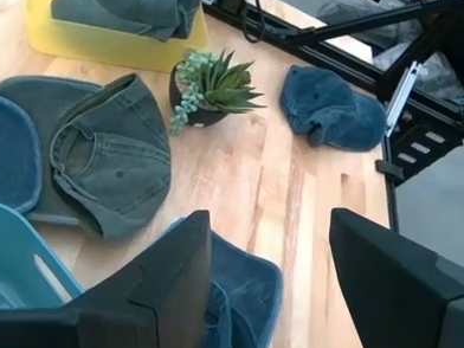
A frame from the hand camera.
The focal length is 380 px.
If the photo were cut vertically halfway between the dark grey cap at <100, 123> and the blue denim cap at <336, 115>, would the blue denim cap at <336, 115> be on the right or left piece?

right

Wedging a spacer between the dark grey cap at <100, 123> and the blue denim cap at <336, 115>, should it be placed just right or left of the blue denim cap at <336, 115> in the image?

left

